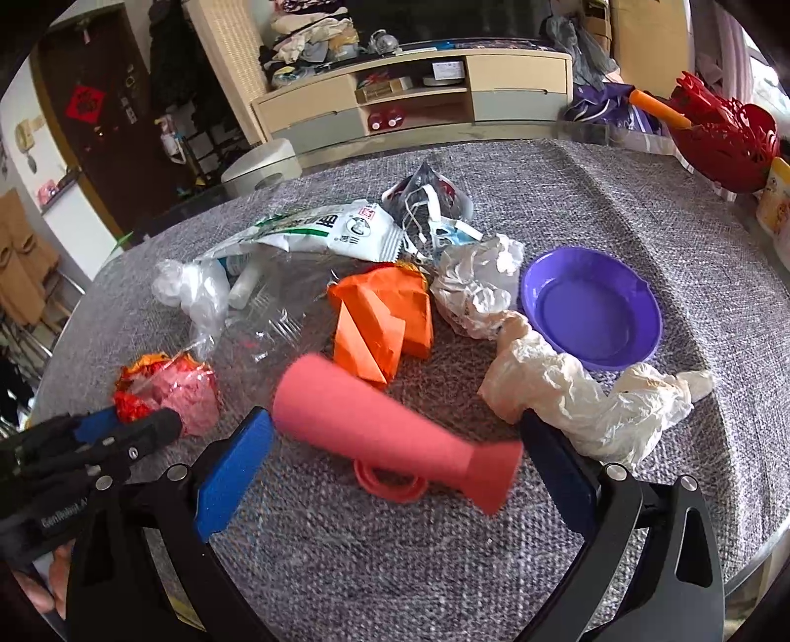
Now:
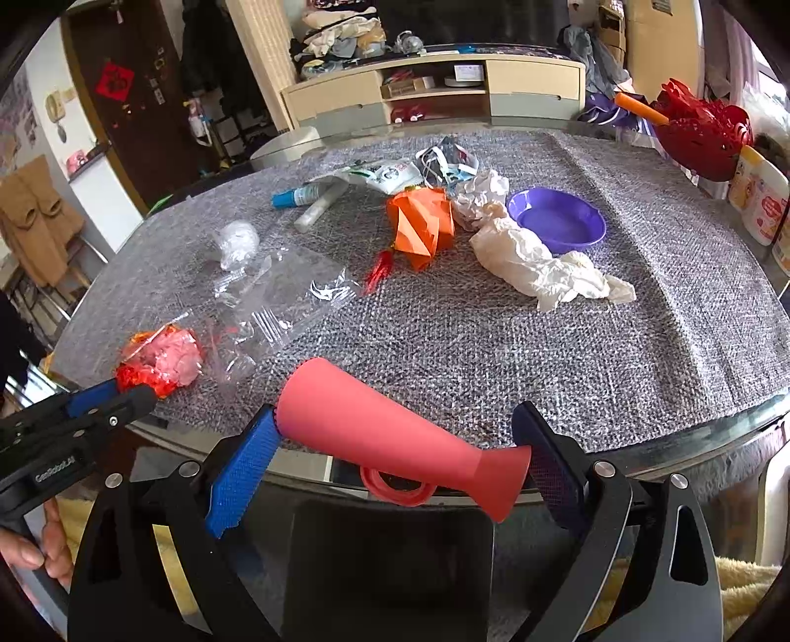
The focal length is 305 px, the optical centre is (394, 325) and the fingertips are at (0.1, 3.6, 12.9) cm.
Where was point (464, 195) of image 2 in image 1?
[456, 274]
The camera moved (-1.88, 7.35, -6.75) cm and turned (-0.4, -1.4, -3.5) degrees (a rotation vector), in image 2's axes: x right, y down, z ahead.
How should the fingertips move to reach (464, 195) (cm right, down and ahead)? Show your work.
Match in image 1: (456, 274)
Lens distortion: too large to triangulate
Depth ≈ 20.4 cm
Right of the camera ≈ 5.2 cm
Down from the camera ≈ -9.5 cm
Offset = (right, down, depth) - fingertips = (5.2, -9.5, 20.4) - (0.1, 3.6, 12.9) = (5.1, -13.1, 7.5) cm
If I closed now, would that point be between the fingertips? no
